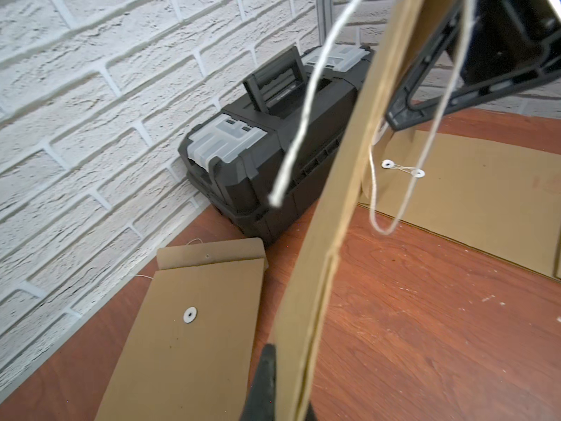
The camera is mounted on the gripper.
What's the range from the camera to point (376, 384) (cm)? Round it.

29

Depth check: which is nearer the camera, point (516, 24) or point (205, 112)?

point (516, 24)

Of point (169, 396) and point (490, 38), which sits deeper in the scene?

point (169, 396)

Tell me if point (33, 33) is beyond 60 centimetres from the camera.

nope

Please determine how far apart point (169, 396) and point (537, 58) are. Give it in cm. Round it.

47

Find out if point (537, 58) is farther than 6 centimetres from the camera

yep

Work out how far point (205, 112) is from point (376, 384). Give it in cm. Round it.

56

